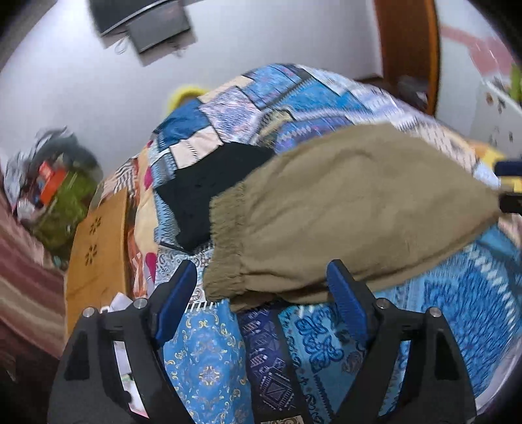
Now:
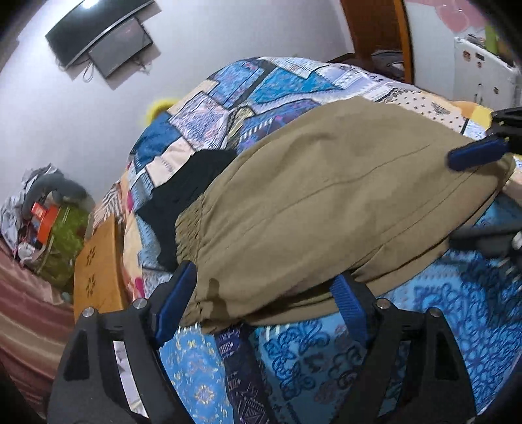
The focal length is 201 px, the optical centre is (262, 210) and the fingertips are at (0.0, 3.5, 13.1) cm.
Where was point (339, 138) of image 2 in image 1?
[376, 157]
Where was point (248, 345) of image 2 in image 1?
[277, 323]
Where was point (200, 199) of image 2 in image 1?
[238, 186]
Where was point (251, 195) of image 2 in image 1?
[297, 190]
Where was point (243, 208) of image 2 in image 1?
[289, 200]
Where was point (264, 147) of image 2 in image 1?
[308, 152]
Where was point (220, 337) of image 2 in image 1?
[245, 316]
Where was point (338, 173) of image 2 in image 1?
[374, 186]
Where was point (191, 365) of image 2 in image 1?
[199, 344]
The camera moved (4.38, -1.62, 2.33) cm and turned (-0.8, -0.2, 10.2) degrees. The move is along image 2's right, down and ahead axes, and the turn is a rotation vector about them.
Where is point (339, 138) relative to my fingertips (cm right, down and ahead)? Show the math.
Match in image 1: (376, 157)
Lens distortion: too large to triangulate
Depth by eye ≈ 17.1 cm
Right of the camera ≈ 7.3 cm
Down from the camera ≈ -6.8 cm
From the fingertips = (right, down, depth) − fingertips = (7.3, -6.8, 17.1) − (0.0, 3.5, 13.1) = (7.3, -10.3, 4.0) cm
Between the fingers? no
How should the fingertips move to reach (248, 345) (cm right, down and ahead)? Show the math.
Match in image 1: (277, 323)
Lens distortion: too large to triangulate
Depth by eye ≈ 14.0 cm
Right of the camera ≈ -1.2 cm
Down from the camera ≈ 11.3 cm
From the fingertips = (right, down, depth) − fingertips = (-1.2, 11.3, 14.0) − (0.0, 3.5, 13.1) = (-1.2, 7.8, 0.9) cm
Between the fingers? no
